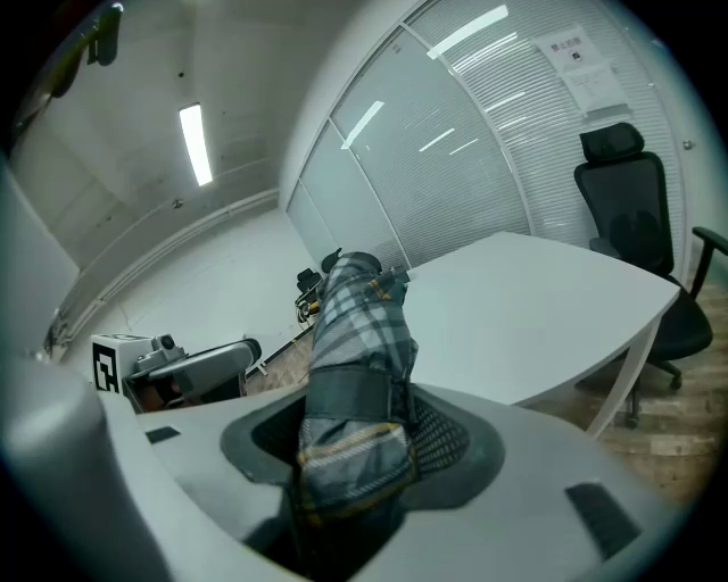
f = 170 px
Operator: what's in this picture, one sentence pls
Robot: A fisheye view of an office-like room, with a folded plaid umbrella at the gripper and a white table next to it.
Operator: Which is nearer to us in this shot, point (499, 206) or the folded umbrella located at (358, 342)?
Robot: The folded umbrella located at (358, 342)
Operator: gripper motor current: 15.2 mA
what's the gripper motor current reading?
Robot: 15.2 mA
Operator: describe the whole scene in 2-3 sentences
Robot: A fisheye wrist view shows a grey plaid folded umbrella with yellow stripes at the gripper, beside a white table. A black mesh office chair stands on the right, in front of a glass partition with blinds and papers stuck on it. On the left there's a plain white wall, a ceiling light and some equipment with a black-and-white square marker.
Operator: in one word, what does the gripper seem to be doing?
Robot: Holding
Operator: Compute the depth of point (264, 348) in camera coordinates.
Robot: 2842 millimeters
